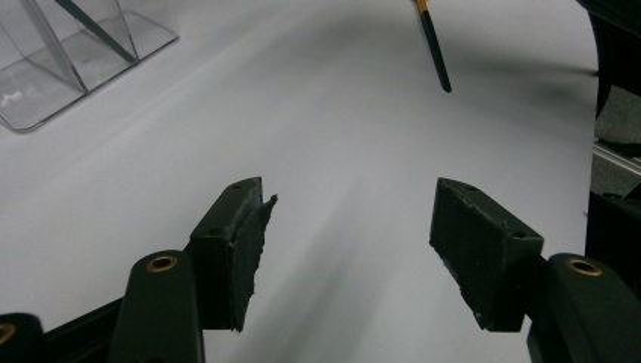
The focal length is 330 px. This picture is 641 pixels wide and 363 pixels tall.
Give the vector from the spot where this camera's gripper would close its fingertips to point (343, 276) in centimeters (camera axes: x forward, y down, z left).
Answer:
(5.4, 4.1, -0.2)

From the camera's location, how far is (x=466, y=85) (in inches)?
10.64

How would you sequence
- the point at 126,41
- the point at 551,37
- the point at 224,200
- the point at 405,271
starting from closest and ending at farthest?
the point at 224,200
the point at 405,271
the point at 126,41
the point at 551,37

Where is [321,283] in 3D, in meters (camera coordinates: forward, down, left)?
(0.164, 0.051, 0.000)

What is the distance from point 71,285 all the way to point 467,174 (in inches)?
8.97

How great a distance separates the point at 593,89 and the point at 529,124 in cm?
10.0

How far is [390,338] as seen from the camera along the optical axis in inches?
6.07

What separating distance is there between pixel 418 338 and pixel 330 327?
0.042 metres

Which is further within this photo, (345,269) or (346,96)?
(346,96)

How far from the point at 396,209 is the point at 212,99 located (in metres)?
0.141

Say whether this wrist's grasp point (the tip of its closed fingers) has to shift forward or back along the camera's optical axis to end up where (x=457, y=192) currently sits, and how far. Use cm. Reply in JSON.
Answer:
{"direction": "back", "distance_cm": 2.3}

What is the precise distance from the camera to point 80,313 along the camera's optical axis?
142 mm

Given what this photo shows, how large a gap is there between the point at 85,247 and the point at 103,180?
3.9 centimetres

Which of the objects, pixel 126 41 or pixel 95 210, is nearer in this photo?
pixel 95 210

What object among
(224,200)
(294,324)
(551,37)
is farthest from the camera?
(551,37)

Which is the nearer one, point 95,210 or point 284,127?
point 95,210

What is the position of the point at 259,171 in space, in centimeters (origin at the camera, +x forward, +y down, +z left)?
(19.5, -0.6, 3.6)

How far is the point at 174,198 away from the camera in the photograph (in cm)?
17.8

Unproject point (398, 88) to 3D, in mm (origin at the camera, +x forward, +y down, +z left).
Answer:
(256, -73, -61)

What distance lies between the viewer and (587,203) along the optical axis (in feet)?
0.715

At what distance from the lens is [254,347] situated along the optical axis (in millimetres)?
144

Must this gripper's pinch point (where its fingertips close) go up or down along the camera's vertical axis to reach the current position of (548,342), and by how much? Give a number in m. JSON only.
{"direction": "down", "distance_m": 0.023}

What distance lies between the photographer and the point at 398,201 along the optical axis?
0.197 metres

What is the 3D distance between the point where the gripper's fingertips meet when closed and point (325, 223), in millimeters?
71

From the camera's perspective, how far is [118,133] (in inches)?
7.72

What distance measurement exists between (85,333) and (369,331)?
0.123m

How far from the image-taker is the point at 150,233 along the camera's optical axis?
0.165 meters
